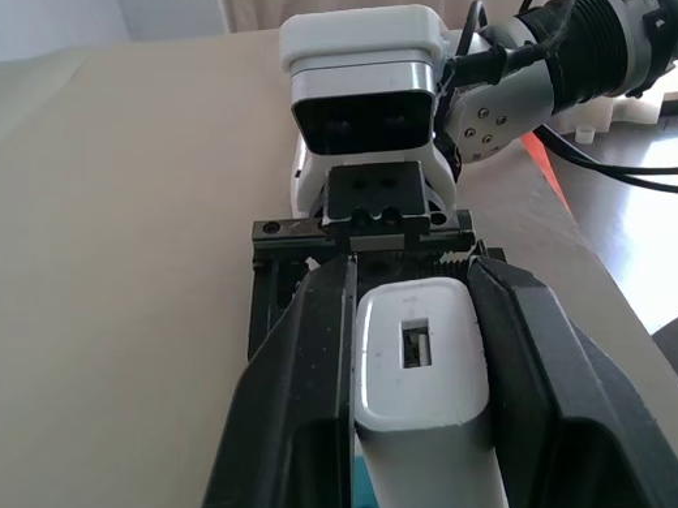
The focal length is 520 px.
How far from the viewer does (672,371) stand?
0.184 m

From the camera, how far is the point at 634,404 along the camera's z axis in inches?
2.45

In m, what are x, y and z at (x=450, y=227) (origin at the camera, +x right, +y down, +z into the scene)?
(0.039, -0.010, 0.179)

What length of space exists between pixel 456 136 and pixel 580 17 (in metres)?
0.084

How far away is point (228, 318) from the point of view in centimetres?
23.1

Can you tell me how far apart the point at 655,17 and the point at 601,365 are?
24.5 cm

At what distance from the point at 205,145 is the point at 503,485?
1.140 ft

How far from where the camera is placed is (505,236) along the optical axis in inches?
10.14

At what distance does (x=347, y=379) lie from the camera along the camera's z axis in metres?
0.069

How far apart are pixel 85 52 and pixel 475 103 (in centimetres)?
56.5

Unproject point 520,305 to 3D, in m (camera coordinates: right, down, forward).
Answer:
(0.027, 0.008, 0.075)

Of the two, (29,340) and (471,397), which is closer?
(471,397)

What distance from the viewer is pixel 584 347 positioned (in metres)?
0.067

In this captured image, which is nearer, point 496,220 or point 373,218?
point 373,218

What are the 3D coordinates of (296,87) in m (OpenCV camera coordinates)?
(-0.012, -0.046, 0.141)

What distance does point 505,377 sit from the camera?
0.236ft

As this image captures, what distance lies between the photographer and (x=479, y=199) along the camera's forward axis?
286mm

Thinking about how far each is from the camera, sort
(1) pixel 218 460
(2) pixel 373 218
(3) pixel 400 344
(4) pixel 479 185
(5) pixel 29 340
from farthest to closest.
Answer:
1. (4) pixel 479 185
2. (5) pixel 29 340
3. (2) pixel 373 218
4. (3) pixel 400 344
5. (1) pixel 218 460

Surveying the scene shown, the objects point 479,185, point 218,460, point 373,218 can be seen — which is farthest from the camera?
point 479,185

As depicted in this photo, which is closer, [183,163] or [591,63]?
[591,63]

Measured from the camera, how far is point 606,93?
26.4cm

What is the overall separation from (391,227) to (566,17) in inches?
4.15

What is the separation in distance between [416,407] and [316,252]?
0.112 meters
